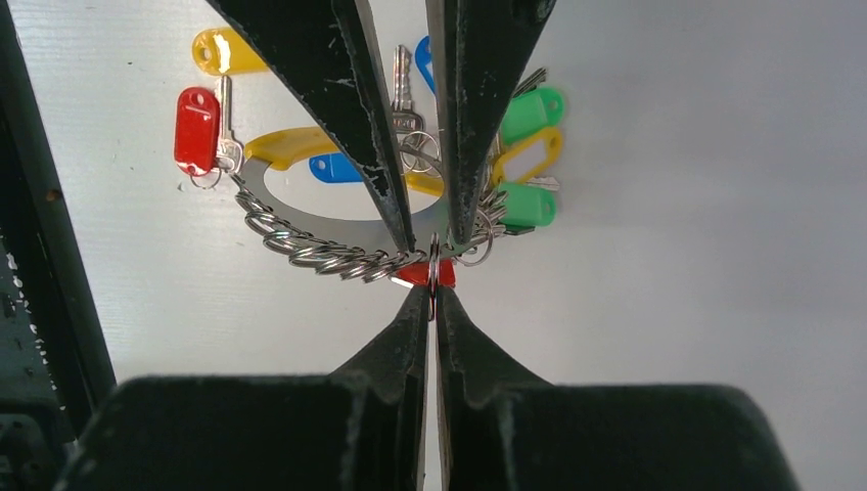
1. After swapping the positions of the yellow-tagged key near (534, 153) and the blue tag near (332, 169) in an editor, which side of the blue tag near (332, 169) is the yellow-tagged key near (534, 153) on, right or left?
left
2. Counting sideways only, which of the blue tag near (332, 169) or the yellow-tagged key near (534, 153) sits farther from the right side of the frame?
the blue tag
